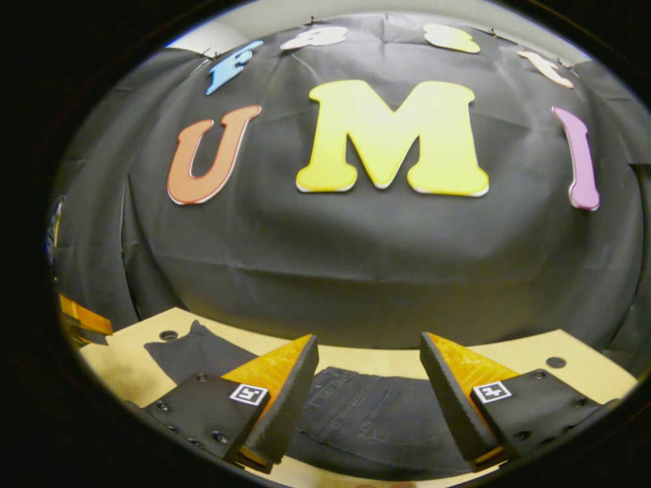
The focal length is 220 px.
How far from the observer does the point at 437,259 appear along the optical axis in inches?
13.87

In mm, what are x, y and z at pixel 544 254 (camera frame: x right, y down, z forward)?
(457, 22, 285)

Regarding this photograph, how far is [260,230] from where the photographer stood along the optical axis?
44.0 centimetres

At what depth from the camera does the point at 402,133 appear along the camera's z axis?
1.157ft

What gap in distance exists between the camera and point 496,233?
1.034 feet

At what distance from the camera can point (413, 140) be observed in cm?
34.8

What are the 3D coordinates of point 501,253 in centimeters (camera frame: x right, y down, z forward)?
(33.3, 2.0, 31.6)

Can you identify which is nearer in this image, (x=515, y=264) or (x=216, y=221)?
(x=515, y=264)

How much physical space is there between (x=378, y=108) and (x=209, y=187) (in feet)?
1.441

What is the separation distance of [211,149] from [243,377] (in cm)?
61.4

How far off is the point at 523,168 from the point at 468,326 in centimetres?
41.2

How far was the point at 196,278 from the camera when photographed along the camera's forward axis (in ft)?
1.678

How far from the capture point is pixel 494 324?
1.134 feet

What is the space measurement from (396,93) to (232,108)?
456mm

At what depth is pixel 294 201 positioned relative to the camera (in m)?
0.417
